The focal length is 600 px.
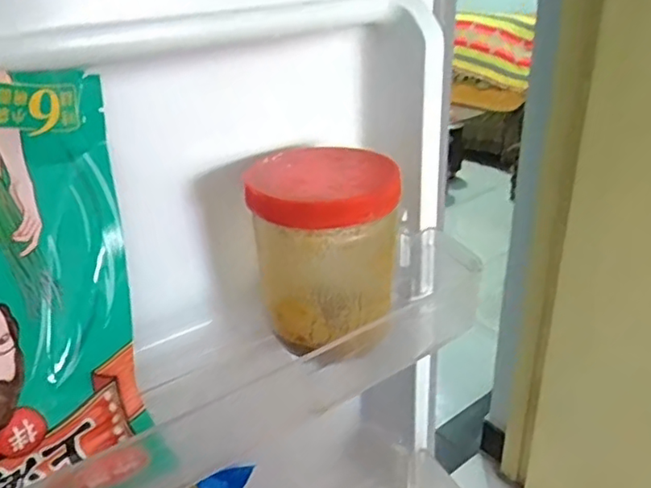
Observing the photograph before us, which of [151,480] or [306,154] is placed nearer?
[151,480]

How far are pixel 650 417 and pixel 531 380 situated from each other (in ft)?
1.92

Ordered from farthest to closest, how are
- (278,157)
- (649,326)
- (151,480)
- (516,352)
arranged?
(516,352) > (649,326) > (278,157) > (151,480)

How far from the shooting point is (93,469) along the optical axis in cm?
27.8

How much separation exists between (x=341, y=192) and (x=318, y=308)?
6.4cm

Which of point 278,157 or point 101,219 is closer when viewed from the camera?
point 101,219

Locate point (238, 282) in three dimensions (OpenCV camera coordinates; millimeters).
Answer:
(-53, 24, 371)

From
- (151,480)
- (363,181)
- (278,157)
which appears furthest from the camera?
(278,157)

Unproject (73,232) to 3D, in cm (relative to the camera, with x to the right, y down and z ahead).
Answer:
(-11.8, -0.5, 28.4)

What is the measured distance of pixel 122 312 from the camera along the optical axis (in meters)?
0.30

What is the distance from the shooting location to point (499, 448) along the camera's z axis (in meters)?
1.78

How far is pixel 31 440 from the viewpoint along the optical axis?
0.872 feet

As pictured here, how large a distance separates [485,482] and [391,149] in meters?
1.64

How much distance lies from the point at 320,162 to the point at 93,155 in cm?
11.8

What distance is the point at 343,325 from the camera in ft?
1.07

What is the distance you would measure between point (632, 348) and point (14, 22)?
0.92 meters

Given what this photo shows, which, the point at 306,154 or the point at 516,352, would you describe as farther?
the point at 516,352

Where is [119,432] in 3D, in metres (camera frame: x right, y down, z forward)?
(-0.104, 0.095, 0.303)

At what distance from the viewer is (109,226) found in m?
0.29

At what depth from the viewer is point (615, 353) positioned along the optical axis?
3.211 ft

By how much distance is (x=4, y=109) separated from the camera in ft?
0.82

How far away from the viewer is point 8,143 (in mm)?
257

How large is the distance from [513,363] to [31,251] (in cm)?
152.4
